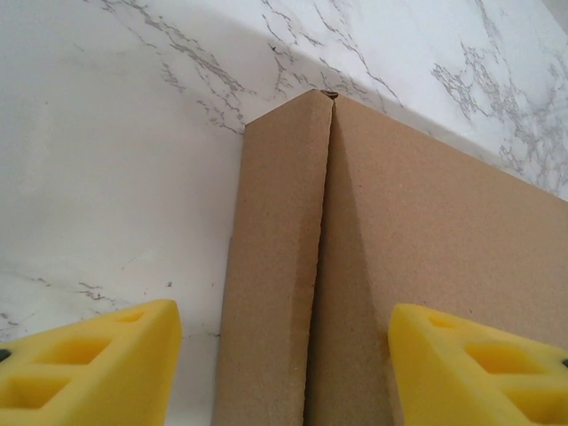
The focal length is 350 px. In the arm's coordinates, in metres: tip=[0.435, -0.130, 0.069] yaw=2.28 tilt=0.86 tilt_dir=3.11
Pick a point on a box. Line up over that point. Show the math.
Box: at (429, 226)
Where the gripper would land: (200, 292)
Offset right in the picture ≈ 0.063 m
Offset up in the picture ≈ 0.028 m
Picture right, in the arm's axes = (cos(yaw), sin(yaw)) = (cos(2.28), sin(2.28)) = (-0.651, 0.759)
Picture up, in the arm's axes = (-sin(yaw), cos(yaw)) = (-0.759, -0.651)
Move = offset right × picture right + offset up × picture up = 0.063 × (-0.651, 0.759) + 0.028 × (-0.759, -0.651) = (-0.062, 0.030) m
New position = tip + move = (0.435, -0.130) + (-0.062, 0.030) = (0.373, -0.100) m
Distance to move = √((-0.062)² + 0.030²) = 0.069 m
Lined up before moving (within 0.02 m)? 0.069 ≥ 0.02, so no
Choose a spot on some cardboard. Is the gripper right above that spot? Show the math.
Cardboard: at (272, 252)
Where the gripper would land: (200, 292)
Offset right in the picture ≈ 0.012 m
Offset up in the picture ≈ 0.017 m
Picture right, in the arm's axes = (cos(yaw), sin(yaw)) = (cos(2.28), sin(2.28)) = (-0.651, 0.759)
Picture up, in the arm's axes = (-sin(yaw), cos(yaw)) = (-0.759, -0.651)
Move = offset right × picture right + offset up × picture up = 0.012 × (-0.651, 0.759) + 0.017 × (-0.759, -0.651) = (-0.021, -0.002) m
New position = tip + move = (0.435, -0.130) + (-0.021, -0.002) = (0.414, -0.132) m
Distance to move = √((-0.021)² + (-0.002)²) = 0.021 m
Lined up (within 0.02 m)? 0.021 ≥ 0.02, so no
